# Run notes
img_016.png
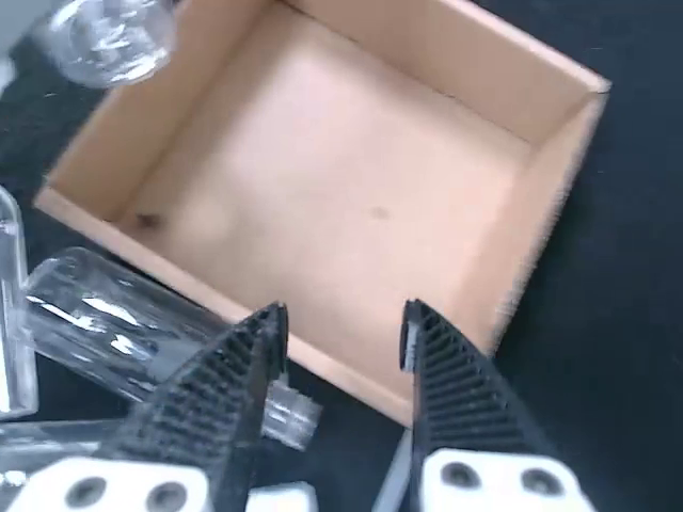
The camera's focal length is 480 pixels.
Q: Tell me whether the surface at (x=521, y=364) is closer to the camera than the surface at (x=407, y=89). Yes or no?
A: Yes
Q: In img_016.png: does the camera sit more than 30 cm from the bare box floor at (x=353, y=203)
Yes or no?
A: No
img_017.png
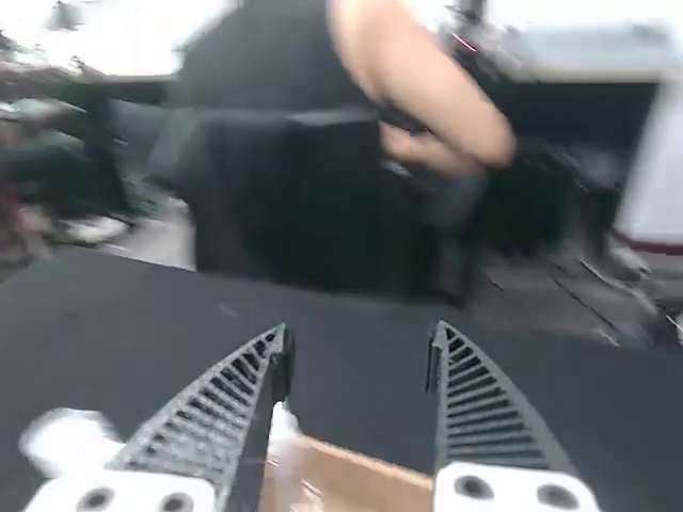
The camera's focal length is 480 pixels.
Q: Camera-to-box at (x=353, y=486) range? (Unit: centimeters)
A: 32.9
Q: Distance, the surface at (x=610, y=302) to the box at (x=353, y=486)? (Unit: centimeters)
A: 131.5
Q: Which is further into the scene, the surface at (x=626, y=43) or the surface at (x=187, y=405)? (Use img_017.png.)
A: surface at (x=626, y=43)
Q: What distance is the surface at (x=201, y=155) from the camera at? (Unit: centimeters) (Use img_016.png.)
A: 23.3
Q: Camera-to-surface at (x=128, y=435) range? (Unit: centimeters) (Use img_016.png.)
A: 8.6
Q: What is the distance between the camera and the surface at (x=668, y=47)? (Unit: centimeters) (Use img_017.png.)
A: 128.6
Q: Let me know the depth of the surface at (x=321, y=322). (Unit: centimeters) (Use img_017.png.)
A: 49.5
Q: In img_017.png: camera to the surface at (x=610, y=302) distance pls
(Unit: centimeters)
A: 139.1
